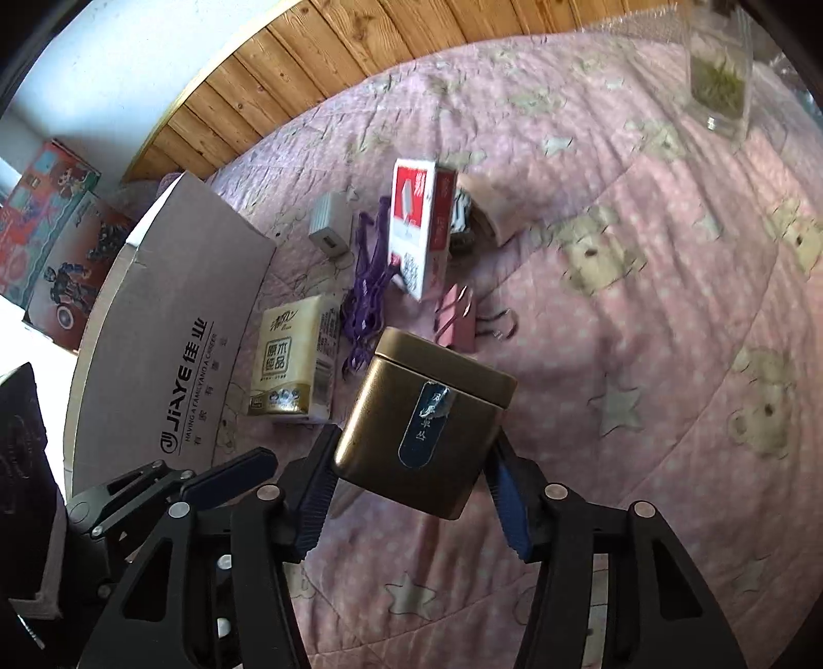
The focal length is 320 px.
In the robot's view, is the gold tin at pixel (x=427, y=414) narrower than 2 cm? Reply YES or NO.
NO
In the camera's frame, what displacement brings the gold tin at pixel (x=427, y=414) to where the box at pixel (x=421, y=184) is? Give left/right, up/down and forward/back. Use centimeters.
left 0.0, up 9.5, forward 3.9
